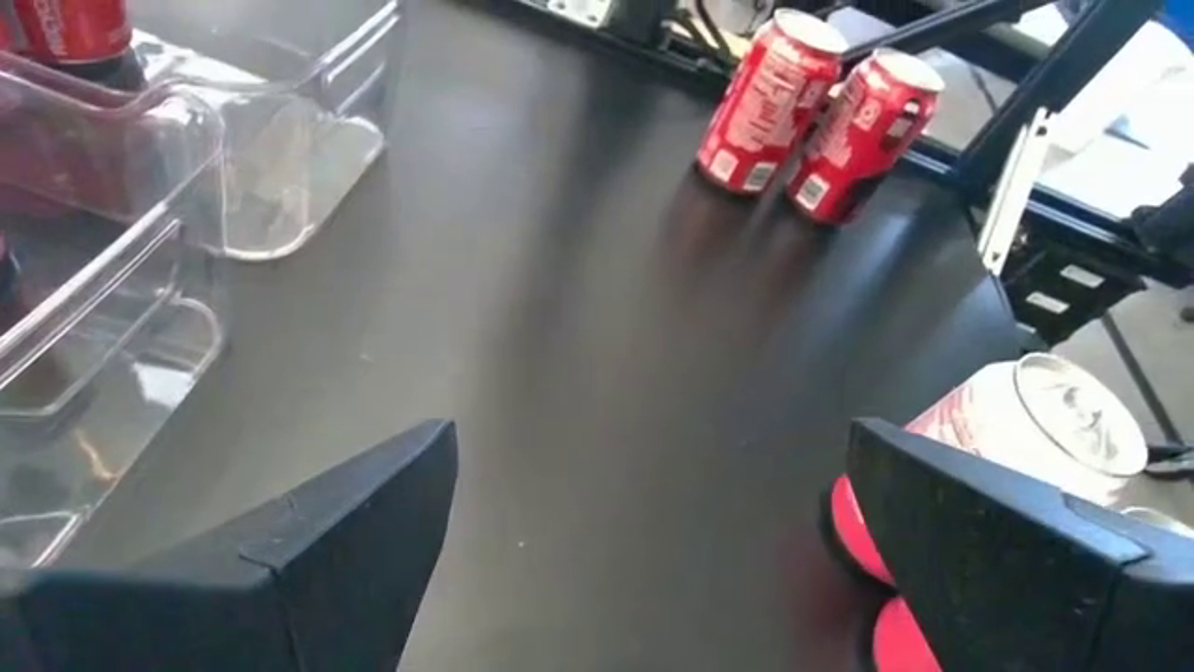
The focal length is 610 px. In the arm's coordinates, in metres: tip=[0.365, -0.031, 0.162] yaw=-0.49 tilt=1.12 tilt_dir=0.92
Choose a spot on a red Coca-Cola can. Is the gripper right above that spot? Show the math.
Red Coca-Cola can: pixel (790, 71)
Spot straight below the gripper: below the picture
Offset right in the picture ≈ 0.133 m
Offset up in the picture ≈ 0.342 m
Picture right, in the arm's axes = (cos(yaw), sin(yaw)) = (cos(-0.49), sin(-0.49)) = (0.882, -0.471)
Picture up, in the arm's axes = (-sin(yaw), cos(yaw)) = (0.471, 0.882)
Move = offset right × picture right + offset up × picture up = 0.133 × (0.882, -0.471) + 0.342 × (0.471, 0.882) = (0.278, 0.239) m
Target = tip + move = (0.365, -0.031) + (0.278, 0.239) = (0.643, 0.208) m
Distance to move = √(0.278² + 0.239²) = 0.367 m
Lined up (within 0.02 m)? 0.367 ≥ 0.02, so no
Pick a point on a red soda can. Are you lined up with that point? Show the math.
Red soda can: pixel (881, 112)
Spot straight below the gripper: below the picture
Offset right in the picture ≈ 0.203 m
Offset up in the picture ≈ 0.333 m
Picture right, in the arm's axes = (cos(yaw), sin(yaw)) = (cos(-0.49), sin(-0.49)) = (0.882, -0.471)
Picture up, in the arm's axes = (-sin(yaw), cos(yaw)) = (0.471, 0.882)
Move = offset right × picture right + offset up × picture up = 0.203 × (0.882, -0.471) + 0.333 × (0.471, 0.882) = (0.336, 0.198) m
Target = tip + move = (0.365, -0.031) + (0.336, 0.198) = (0.701, 0.167) m
Distance to move = √(0.336² + 0.198²) = 0.390 m
Lined up (within 0.02 m)? 0.390 ≥ 0.02, so no
